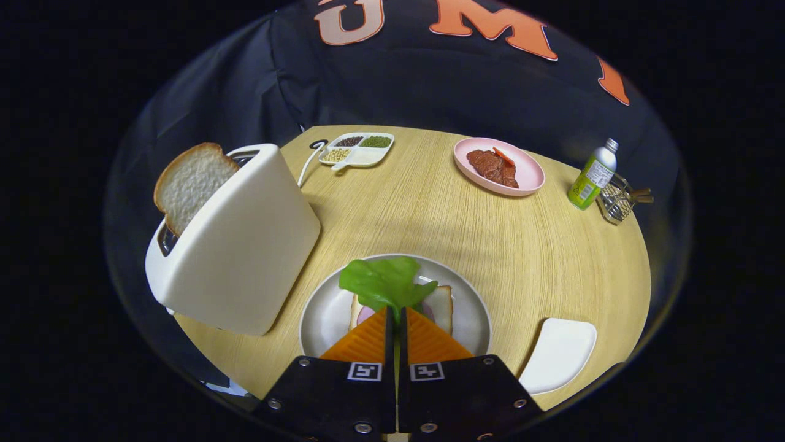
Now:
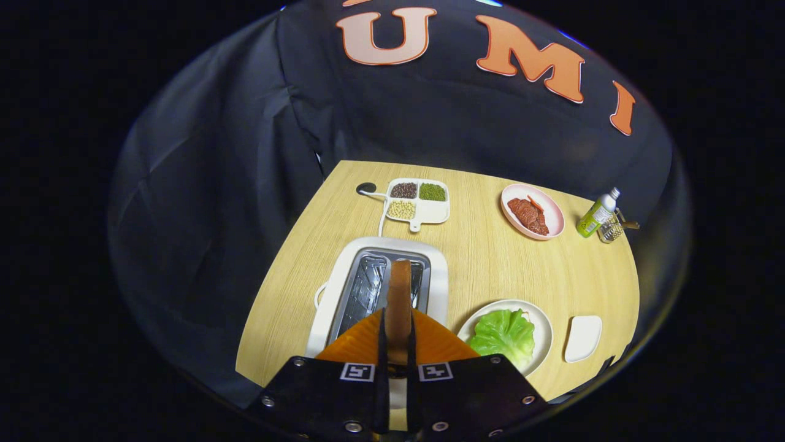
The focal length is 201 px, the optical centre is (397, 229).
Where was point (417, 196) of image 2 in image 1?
[357, 145]
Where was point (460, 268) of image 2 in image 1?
[371, 211]
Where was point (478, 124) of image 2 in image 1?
[445, 83]
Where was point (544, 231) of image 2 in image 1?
[512, 184]
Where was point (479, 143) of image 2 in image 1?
[448, 103]
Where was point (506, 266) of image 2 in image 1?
[438, 217]
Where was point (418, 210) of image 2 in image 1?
[351, 155]
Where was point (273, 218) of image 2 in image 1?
hidden
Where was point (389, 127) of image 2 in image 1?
[362, 96]
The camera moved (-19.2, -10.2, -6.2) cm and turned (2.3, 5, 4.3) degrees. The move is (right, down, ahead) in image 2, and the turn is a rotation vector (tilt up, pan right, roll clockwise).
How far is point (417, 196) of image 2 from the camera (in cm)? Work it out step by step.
Same point in image 1: (357, 145)
Lens distortion: too large to triangulate
Depth by eye ≈ 47.7 cm
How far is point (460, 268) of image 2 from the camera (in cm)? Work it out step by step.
Same point in image 1: (371, 211)
Lens distortion: too large to triangulate
Depth by eye ≈ 36.8 cm
